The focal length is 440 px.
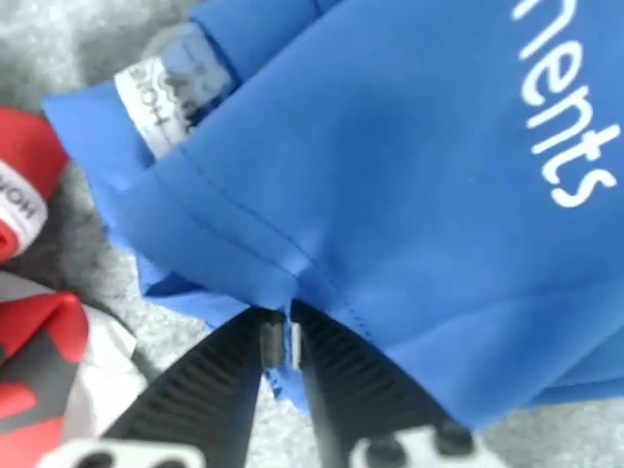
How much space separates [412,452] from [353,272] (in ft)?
0.207

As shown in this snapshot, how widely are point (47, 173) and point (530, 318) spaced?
0.467 ft

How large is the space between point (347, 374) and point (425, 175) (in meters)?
0.059

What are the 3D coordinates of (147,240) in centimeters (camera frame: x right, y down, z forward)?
(-4.0, 0.1, 10.9)

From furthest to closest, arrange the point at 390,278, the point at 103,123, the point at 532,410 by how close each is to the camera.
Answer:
the point at 532,410
the point at 390,278
the point at 103,123

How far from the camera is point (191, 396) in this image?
0.298 ft

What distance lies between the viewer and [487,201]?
0.417 feet

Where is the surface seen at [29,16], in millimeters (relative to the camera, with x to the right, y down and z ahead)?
(-63, -49, 98)

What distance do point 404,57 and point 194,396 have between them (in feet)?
0.293

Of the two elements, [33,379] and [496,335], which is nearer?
[33,379]

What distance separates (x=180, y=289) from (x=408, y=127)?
0.075m

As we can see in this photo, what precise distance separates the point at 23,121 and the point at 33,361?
5.5 centimetres

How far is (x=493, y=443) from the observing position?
19.3cm

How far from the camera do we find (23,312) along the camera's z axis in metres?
0.100

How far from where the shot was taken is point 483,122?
11.6 cm

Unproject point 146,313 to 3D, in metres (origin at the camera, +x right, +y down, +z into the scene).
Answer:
(-0.053, 0.025, 0.142)

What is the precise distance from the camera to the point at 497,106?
0.374 ft

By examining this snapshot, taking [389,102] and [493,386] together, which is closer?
[389,102]

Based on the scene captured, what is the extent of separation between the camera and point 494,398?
146 mm

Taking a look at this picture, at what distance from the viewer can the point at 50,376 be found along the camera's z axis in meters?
0.102

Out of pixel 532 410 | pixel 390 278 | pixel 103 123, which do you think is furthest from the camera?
pixel 532 410

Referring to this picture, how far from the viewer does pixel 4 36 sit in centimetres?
9.9
